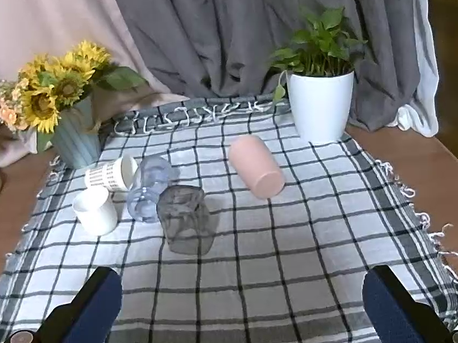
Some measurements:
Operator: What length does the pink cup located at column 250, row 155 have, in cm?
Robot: 12 centimeters
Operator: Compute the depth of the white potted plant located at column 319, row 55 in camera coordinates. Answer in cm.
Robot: 60 centimeters
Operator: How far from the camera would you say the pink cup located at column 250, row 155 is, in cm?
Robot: 57 centimeters
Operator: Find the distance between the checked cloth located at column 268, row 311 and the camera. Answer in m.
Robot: 0.39 meters
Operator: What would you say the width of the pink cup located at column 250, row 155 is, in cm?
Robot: 7 centimeters
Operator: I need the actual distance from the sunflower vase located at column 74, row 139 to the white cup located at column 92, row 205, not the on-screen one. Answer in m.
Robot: 0.22 meters
